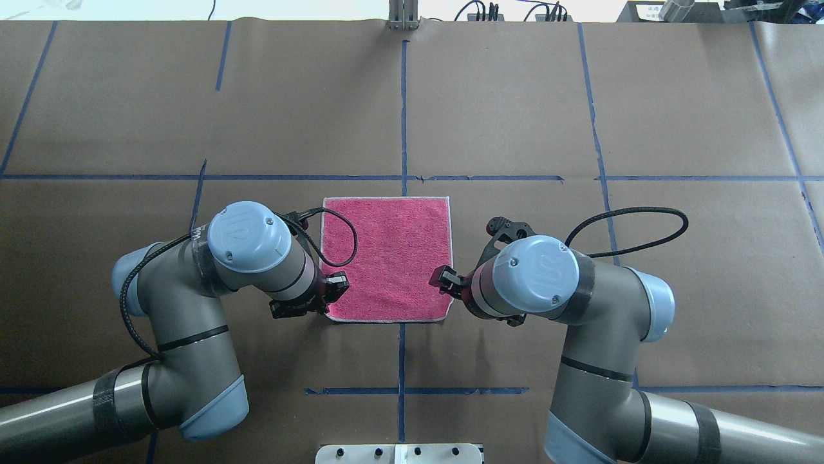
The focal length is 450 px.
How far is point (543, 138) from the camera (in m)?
0.933
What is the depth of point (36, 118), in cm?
93.4
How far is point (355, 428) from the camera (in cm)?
73.5
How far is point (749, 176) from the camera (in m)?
0.902
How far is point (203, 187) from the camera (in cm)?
88.8
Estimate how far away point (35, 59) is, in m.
0.985
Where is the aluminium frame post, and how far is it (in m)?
(403, 15), 0.992 m
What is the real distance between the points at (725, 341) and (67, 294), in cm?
116.9
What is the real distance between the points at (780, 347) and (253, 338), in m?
0.923
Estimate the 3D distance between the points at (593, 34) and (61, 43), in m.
1.205
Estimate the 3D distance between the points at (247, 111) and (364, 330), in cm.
52.3
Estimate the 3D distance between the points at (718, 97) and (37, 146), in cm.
142.5
